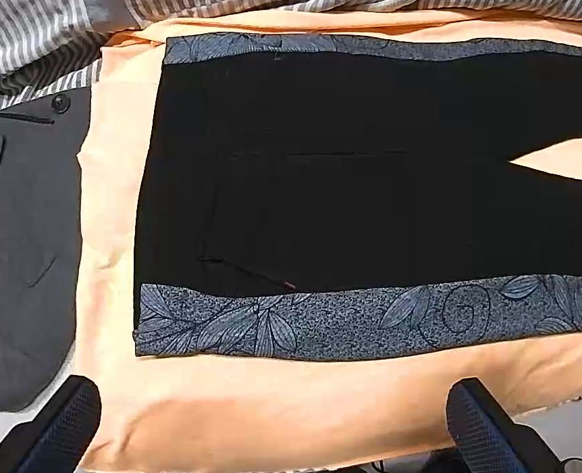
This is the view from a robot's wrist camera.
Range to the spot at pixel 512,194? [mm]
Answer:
It's about 388 mm away.
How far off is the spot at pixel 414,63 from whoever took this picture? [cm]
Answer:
It's roughly 46.9 cm from the lens.
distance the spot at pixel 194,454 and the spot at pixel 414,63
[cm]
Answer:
Just about 50.0 cm.
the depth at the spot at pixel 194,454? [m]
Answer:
Roughly 0.351 m from the viewpoint.
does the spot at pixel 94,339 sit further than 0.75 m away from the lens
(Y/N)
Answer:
N.
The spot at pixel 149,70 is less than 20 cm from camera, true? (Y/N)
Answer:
N.
